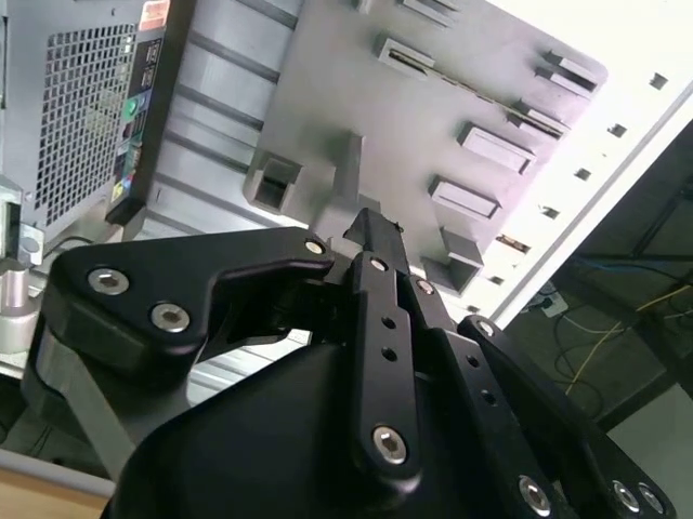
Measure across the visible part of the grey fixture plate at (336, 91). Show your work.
True size ~ 21.3 cm
Opposite edges: (283, 69), (541, 167)
Apparent size = sqrt((541 - 283)**2 + (167 - 69)**2) = 276 px
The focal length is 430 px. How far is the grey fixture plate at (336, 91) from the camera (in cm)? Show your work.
Distance = focal length * true size / apparent size = 430 * 21.3 / 276 = 33.2 cm
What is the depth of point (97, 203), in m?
0.301
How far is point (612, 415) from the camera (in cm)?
174.5
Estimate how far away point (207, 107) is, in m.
0.333
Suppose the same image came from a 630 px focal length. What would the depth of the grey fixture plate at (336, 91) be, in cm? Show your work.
Distance = focal length * true size / apparent size = 630 * 21.3 / 276 = 48.6 cm
